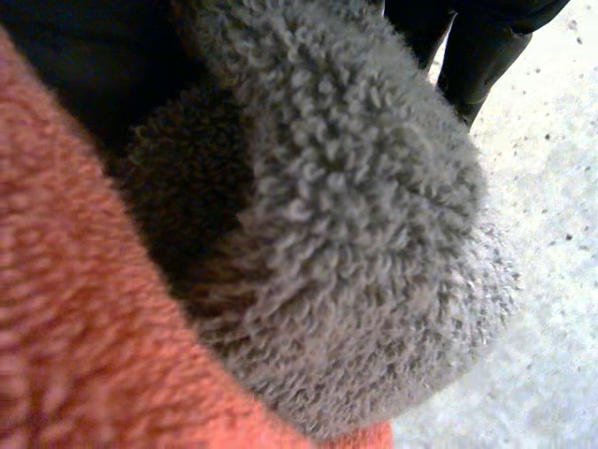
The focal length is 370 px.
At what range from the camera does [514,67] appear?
50.2cm

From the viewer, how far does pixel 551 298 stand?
17.53 inches

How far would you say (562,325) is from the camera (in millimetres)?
439

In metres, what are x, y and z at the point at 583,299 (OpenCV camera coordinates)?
(0.346, 0.094, 0.439)

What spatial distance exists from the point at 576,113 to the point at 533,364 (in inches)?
12.80

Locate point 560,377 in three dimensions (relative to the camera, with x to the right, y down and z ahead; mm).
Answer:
(311, 184, 430)

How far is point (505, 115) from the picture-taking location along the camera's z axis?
1.618 ft

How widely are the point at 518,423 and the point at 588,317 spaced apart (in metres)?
0.15

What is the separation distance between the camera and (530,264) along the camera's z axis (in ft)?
1.50

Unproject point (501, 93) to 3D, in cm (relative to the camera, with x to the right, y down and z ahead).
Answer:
(28.1, -17.5, 49.9)

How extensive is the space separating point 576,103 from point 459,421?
1.422ft

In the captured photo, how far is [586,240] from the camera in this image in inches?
17.69

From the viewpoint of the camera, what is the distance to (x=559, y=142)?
1.556 feet

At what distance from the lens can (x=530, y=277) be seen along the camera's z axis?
1.488ft

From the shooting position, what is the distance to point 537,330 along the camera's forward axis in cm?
44.2

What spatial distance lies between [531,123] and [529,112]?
16 mm

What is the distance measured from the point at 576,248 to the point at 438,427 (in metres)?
0.28

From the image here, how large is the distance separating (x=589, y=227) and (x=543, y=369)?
0.600ft
